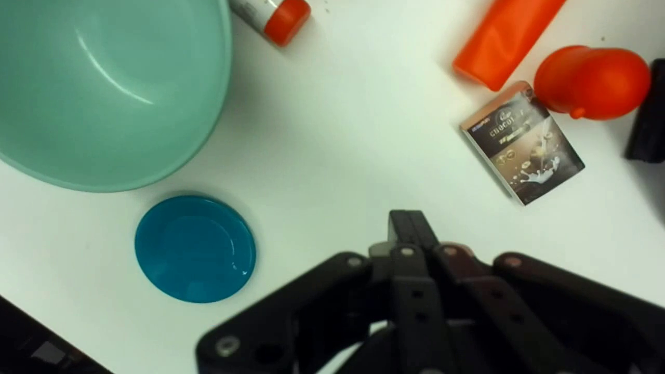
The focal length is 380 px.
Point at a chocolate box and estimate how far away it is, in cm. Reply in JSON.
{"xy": [524, 143], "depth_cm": 26.6}
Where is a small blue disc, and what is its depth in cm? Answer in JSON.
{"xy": [196, 249], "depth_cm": 32.4}
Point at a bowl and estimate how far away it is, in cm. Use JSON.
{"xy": [104, 98], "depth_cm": 27.4}
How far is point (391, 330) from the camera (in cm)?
9.2
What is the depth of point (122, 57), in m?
0.273
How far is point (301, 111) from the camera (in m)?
0.283
